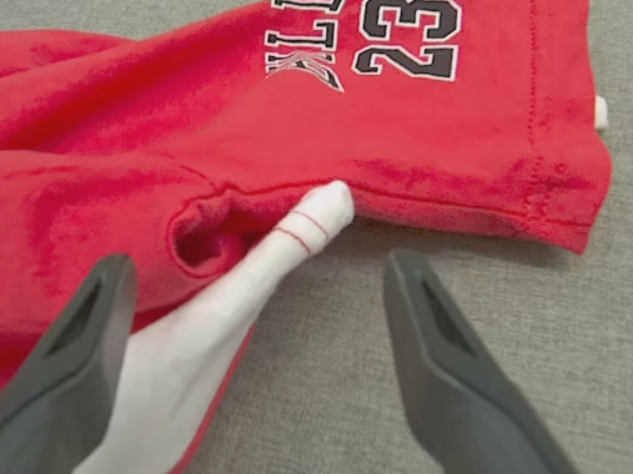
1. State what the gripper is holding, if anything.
Nothing; its fingers are open
2. Which one's nearer, point (x=216, y=439) or the spot near (x=11, y=191)? Return JSON.
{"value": "spot near (x=11, y=191)"}
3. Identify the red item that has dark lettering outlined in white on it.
It is a piece of sports-style clothing with the number 23 on it.
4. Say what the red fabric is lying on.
The red fabric is lying on a grey, woven-looking surface.
